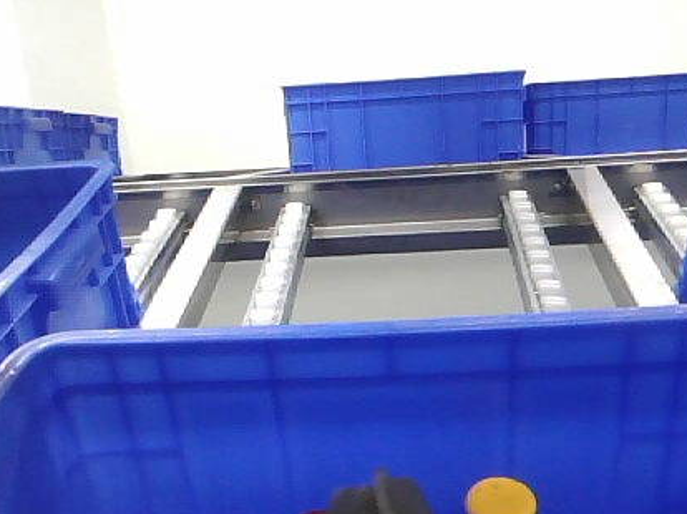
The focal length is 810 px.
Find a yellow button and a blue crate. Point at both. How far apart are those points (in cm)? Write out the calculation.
Yellow button: pixel (500, 503), depth ≈ 44.2 cm
Blue crate: pixel (648, 113), depth ≈ 163.3 cm
Difference across the image ≈ 70.8 cm
Depth difference = 163.3 - 44.2 = 119.1 cm
Total distance = √(difference across the image² + depth difference²) = √(70.8² + 119.1²) = 138.6 cm
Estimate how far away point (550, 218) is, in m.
1.068
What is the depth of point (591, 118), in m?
1.634
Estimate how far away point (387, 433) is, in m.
0.485
